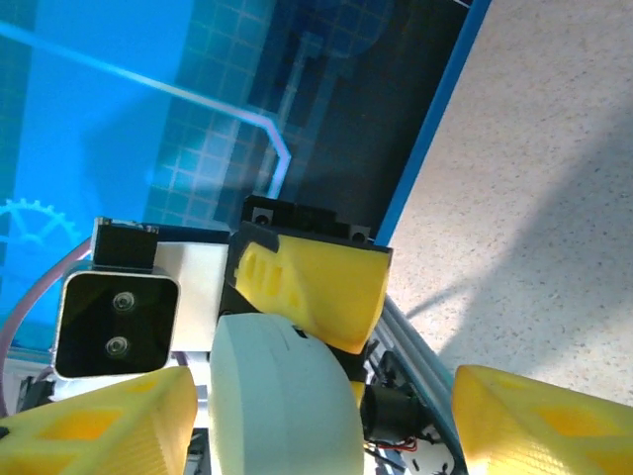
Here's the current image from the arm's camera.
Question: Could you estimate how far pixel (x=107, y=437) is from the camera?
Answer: about 2.4 in

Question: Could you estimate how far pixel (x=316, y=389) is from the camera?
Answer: about 2.8 in

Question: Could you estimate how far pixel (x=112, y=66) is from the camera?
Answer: about 22.2 in

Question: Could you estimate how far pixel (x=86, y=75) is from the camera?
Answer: about 22.1 in

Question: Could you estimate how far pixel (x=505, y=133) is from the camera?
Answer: about 18.4 in

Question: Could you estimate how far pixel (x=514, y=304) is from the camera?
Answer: about 15.3 in

